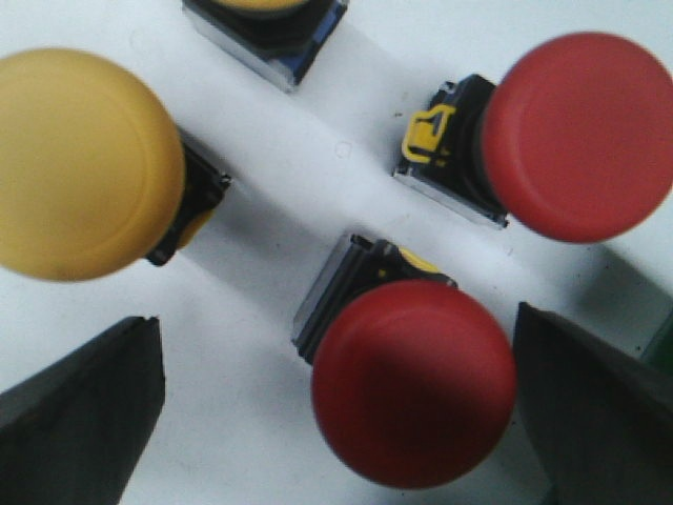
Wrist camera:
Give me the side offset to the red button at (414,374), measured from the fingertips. right by 0.014 m
